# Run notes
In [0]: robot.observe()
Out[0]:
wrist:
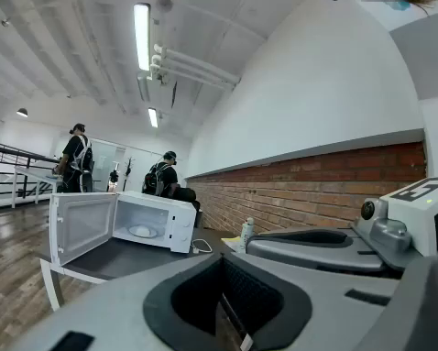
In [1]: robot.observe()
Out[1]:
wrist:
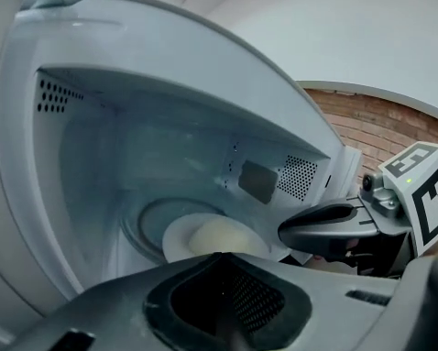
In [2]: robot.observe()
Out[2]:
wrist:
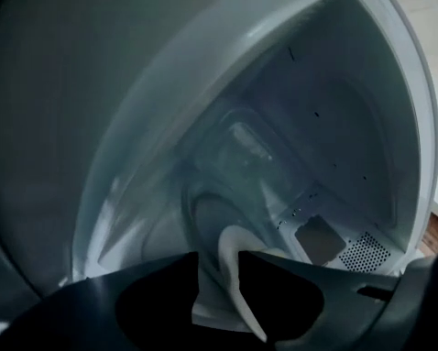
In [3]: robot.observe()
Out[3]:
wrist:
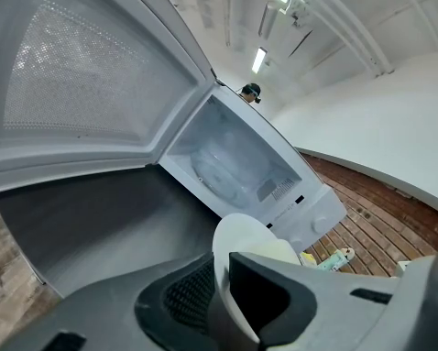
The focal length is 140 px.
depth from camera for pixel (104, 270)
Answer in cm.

about 10.8 centimetres

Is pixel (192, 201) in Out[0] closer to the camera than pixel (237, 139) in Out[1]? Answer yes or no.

no

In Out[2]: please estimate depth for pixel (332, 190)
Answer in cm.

about 24.7 centimetres

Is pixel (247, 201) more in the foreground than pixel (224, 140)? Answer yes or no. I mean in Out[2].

no

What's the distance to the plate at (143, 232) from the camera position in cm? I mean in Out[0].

about 69.8 centimetres

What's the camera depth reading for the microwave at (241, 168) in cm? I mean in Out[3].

about 57.6 centimetres

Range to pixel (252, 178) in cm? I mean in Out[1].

about 30.8 centimetres

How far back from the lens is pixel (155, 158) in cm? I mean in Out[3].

about 30.7 centimetres

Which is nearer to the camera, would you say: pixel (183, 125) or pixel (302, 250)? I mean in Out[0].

pixel (302, 250)

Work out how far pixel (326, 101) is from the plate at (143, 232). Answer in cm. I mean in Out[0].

about 119.4 centimetres

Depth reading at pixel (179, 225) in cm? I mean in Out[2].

about 13.2 centimetres

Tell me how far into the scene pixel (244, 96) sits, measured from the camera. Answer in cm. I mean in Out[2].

about 22.9 centimetres

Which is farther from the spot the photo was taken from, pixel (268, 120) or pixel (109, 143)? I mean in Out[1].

pixel (109, 143)

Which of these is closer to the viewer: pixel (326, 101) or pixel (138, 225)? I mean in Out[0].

pixel (326, 101)

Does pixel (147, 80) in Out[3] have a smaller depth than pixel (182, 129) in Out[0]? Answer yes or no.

yes

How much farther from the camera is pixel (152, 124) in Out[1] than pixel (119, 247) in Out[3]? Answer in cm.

13.1 centimetres

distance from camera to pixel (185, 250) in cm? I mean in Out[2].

about 11.4 centimetres

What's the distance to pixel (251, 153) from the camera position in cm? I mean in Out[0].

about 112.4 centimetres

